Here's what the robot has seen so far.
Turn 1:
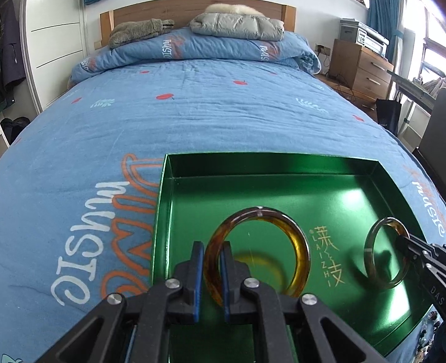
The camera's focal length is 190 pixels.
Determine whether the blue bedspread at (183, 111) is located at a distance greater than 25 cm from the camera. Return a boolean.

True

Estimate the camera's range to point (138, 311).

5.5 cm.

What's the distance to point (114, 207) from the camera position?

17.1 cm.

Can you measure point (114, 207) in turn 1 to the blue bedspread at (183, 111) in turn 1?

23.8 cm.

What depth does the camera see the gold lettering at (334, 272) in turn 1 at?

13.5 cm.

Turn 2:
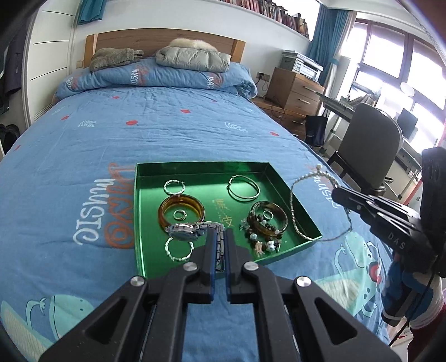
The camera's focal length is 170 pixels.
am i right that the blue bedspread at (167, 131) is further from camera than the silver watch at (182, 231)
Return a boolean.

True

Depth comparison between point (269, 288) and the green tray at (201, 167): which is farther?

The green tray at (201, 167).

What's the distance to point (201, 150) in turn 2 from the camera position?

43.8 cm.

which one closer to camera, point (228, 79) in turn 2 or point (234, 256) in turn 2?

Point (234, 256) in turn 2.

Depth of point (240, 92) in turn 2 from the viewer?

122.2 cm.

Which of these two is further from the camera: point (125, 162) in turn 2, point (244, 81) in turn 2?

Point (244, 81) in turn 2.

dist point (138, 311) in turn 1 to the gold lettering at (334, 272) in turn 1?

15.9 cm.

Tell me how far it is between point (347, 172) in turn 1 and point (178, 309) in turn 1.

26.2 cm.

